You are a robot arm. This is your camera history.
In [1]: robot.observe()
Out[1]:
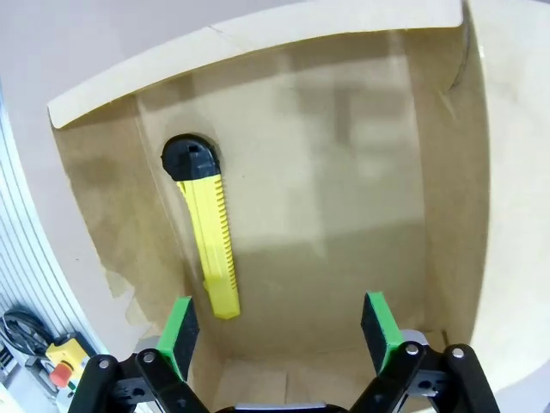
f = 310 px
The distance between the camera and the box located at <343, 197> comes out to 19.9 cm.
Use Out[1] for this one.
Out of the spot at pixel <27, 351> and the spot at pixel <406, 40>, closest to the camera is the spot at pixel <406, 40>.
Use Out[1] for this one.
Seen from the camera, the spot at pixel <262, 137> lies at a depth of 19.0 cm.
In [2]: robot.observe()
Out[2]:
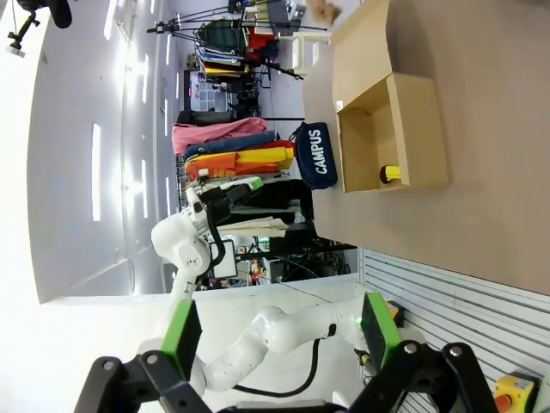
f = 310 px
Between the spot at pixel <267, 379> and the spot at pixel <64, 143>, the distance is 250.9 cm.
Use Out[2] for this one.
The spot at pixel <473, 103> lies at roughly 36.6 cm from the camera.
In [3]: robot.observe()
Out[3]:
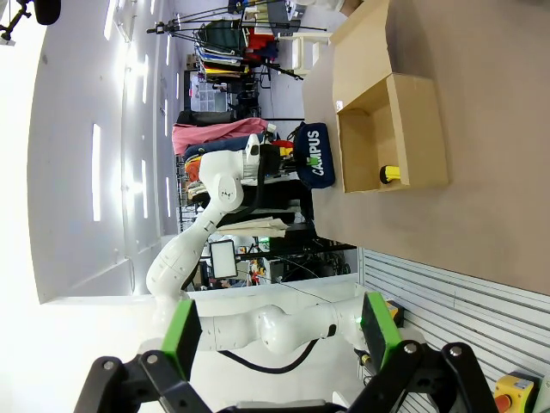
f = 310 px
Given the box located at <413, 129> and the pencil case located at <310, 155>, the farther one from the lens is the pencil case.
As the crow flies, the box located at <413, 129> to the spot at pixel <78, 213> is 298.9 cm.
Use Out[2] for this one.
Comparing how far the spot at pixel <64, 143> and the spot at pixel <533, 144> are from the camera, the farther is the spot at pixel <64, 143>.
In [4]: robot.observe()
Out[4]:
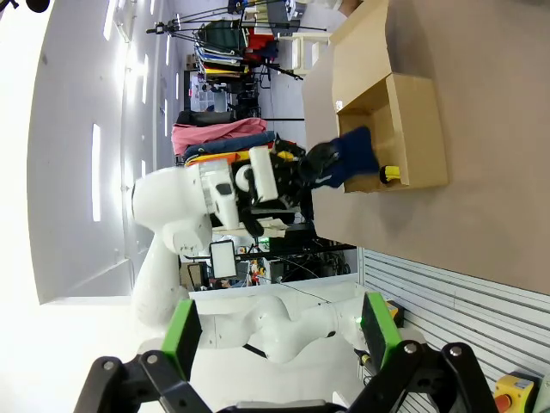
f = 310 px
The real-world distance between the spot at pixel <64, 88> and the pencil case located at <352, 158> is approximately 279.6 cm.
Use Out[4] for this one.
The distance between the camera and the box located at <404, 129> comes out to 42.9 cm.
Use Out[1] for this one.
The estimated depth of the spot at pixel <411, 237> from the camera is 20.5 cm.
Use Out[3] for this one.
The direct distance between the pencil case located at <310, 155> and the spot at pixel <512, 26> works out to 68.6 cm.
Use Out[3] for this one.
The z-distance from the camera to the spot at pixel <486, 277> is 37.1 cm.
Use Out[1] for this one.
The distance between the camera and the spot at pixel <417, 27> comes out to 8.7 cm.
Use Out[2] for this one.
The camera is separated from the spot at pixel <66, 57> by 210.3 cm.
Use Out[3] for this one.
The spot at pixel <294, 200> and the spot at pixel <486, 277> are 183.0 cm apart.
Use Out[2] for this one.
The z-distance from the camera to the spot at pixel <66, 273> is 218.4 cm.
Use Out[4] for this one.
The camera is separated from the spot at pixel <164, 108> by 660.1 cm.
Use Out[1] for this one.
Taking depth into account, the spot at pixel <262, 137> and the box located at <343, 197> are 6.5 cm apart.
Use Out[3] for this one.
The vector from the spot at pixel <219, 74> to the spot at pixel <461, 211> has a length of 505.1 cm.
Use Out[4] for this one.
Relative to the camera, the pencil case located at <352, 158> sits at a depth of 55.0 cm.
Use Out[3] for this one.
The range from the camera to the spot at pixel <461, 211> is 42.4 cm.
